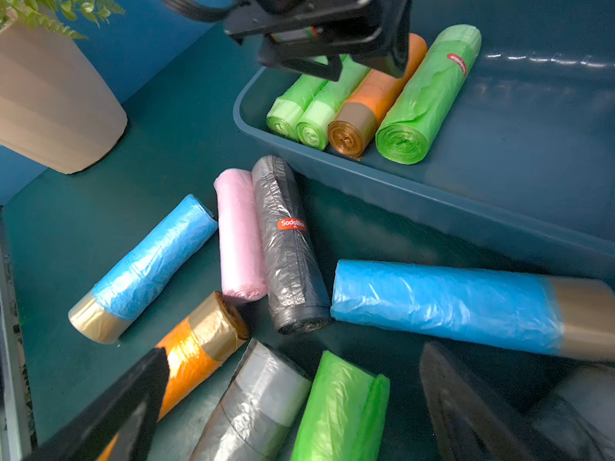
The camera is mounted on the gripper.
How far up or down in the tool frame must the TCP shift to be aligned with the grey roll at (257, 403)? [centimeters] For the arm to point straight at the grey roll at (257, 403), its up/down shift in the gripper frame is 8.1 cm down.
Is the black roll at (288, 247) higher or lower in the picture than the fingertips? The black roll at (288, 247) is higher in the picture.
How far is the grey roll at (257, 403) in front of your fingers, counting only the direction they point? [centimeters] The grey roll at (257, 403): 3.6 cm.
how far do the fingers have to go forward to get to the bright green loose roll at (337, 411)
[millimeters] Around 27 mm to go.
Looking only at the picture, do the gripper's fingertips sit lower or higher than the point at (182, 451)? The gripper's fingertips are higher in the picture.
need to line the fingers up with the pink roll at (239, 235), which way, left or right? Looks like left.
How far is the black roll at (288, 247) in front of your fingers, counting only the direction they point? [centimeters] That'd be 11.7 cm.
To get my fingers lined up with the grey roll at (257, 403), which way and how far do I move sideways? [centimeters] Should be 2.1 cm to the left.
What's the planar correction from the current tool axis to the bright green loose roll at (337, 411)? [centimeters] The gripper should go 2.7 cm to the right and 7.3 cm down.
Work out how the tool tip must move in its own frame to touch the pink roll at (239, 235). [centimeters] The fingertips will meet the pink roll at (239, 235) after a gripper-frame move of 4.6 cm to the left, 3.2 cm down and 14.9 cm forward.
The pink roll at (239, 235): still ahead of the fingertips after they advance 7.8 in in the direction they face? Nope.
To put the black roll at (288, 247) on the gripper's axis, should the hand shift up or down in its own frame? For pointing at the black roll at (288, 247), the required vertical shift in the end effector's frame is down.
